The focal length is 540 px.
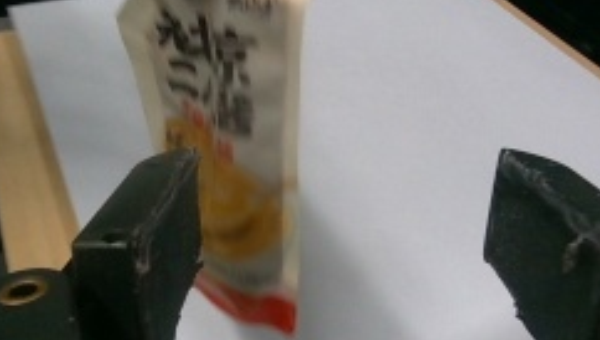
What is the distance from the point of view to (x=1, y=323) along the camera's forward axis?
61 mm

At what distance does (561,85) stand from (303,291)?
1.127 ft

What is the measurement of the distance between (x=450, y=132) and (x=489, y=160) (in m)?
0.040

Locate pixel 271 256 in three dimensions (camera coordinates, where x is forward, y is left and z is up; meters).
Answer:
(0.193, 0.010, -0.031)

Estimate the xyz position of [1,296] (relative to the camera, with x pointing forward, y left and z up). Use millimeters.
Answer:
(66, 37, -16)

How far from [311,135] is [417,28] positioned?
20.7cm

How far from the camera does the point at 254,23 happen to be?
15.5 centimetres

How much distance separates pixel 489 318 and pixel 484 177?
124 millimetres

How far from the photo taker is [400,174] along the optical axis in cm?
41.5

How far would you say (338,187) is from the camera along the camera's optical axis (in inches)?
15.76

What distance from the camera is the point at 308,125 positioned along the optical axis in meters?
0.443

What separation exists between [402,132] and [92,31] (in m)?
0.302

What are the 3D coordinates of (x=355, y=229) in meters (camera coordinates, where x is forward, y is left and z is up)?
(0.376, -0.039, -0.041)

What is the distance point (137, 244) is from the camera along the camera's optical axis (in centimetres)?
6.9

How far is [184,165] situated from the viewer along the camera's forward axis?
93mm

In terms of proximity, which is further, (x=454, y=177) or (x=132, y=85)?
(x=132, y=85)

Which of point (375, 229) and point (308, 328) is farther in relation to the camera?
point (375, 229)

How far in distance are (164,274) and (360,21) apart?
1.698ft

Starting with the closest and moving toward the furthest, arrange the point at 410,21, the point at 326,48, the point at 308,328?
the point at 308,328 < the point at 326,48 < the point at 410,21

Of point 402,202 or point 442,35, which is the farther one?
point 442,35

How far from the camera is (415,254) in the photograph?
365 mm

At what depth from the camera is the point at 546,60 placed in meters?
0.543

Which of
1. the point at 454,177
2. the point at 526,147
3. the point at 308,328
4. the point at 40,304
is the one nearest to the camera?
the point at 40,304
